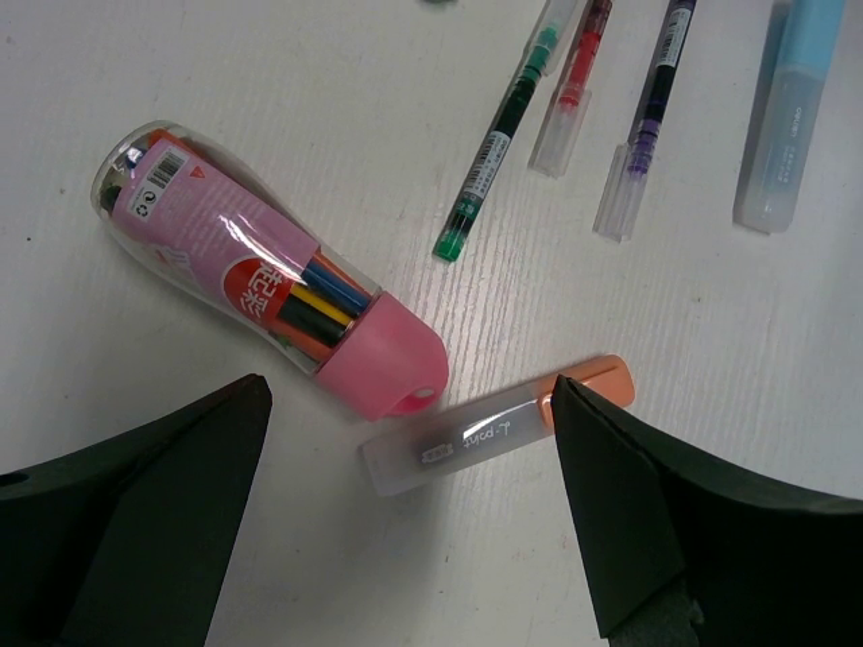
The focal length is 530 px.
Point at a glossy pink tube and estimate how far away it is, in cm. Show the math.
Location: (223, 250)
Opposite edges: (107, 159), (432, 404)
Span in the image = sqrt((432 - 107)**2 + (404 - 159)**2) = 407 px
Actual span ~ 13.4 cm
Depth = focal length * actual span / span in the image = 530 * 13.4 / 407 = 17.4 cm
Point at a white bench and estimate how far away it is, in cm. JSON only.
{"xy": [297, 68], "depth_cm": 21.8}
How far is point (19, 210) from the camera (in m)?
0.20
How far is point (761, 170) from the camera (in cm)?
24.7
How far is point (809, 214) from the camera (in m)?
0.26
